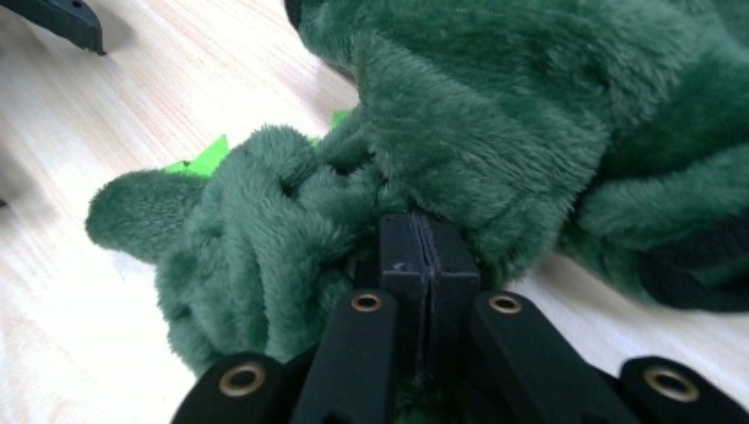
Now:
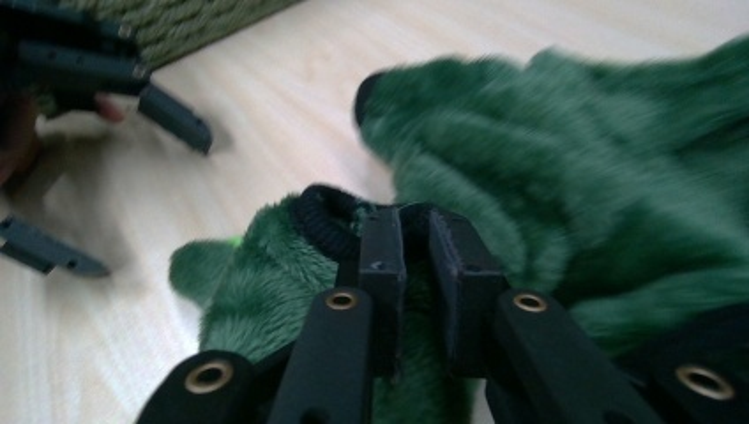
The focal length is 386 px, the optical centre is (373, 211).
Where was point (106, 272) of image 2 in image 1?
[3, 203]
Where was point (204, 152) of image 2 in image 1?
[98, 48]
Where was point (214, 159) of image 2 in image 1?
[115, 56]
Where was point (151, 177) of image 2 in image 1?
[39, 85]
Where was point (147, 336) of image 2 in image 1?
[72, 265]
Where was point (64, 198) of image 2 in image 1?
out of view
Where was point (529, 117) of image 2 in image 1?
out of view
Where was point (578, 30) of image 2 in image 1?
out of view
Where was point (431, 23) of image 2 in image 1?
out of view
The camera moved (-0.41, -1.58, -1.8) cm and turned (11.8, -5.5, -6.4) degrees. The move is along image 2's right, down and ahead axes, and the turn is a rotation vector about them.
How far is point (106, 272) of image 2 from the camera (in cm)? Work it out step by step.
In image 1: (3, 203)
Lens distortion: small
With the camera's turn undone = (3, 203) rotated by (-11.8, 5.5, 6.4) degrees = (65, 244)
Parallax in x = 65 - 106 = -41 px
Pixels from centre = 65 - 373 = -308 px
Depth = (focal length * move right - pixels from centre * move ahead) / parallax = (386 * (-0.41) - (-308) * (-1.8)) / (-41) = (-158.26 - 554.4) / (-41) = -712.66 / (-41) = 17.4 cm
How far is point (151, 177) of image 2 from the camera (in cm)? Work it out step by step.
In image 1: (39, 85)
Lens distortion: small
With the camera's turn undone = (39, 85) rotated by (-11.8, 5.5, 6.4) degrees = (123, 144)
Parallax in y = 144 - 177 = -33 px
Pixels from centre = 144 - 211 = -67 px
Depth = (focal length * move down - pixels from centre * move ahead) / parallax = (386 * (-1.58) - (-67) * (-1.8)) / (-33) = (-609.88 - 120.6) / (-33) = -730.48 / (-33) = 22.1 cm
